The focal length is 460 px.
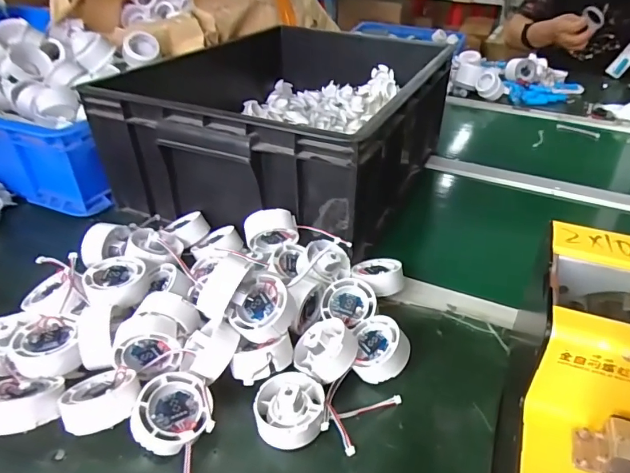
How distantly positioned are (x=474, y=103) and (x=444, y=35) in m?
1.22

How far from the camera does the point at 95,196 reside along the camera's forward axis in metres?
0.62

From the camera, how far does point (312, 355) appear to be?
403mm

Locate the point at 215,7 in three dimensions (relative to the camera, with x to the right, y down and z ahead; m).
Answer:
(-0.169, -0.395, 0.807)

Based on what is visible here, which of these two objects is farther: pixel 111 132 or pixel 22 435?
pixel 111 132

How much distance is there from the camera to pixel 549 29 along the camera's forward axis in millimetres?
1217

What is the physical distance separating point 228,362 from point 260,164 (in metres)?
0.20

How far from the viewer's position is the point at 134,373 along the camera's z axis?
385 millimetres

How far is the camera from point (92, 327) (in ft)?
1.36

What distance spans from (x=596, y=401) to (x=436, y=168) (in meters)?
0.53

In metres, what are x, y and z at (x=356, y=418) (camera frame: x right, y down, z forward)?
(0.035, 0.148, 0.370)

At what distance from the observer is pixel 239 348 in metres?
0.40

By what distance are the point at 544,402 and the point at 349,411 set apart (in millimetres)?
154

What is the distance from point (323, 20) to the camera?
1.04 meters

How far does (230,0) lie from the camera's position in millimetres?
837

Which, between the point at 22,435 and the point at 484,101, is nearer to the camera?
the point at 22,435

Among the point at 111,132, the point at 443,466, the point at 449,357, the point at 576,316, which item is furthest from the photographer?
the point at 111,132

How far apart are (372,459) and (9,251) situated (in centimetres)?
53.0

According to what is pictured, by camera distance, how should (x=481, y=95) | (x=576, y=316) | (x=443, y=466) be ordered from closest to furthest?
(x=576, y=316) < (x=443, y=466) < (x=481, y=95)

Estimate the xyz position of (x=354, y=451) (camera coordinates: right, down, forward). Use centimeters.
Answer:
(3.1, 16.2, 34.4)

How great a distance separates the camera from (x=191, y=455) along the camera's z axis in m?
0.34

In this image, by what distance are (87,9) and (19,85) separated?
256 millimetres

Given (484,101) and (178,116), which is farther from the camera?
(484,101)
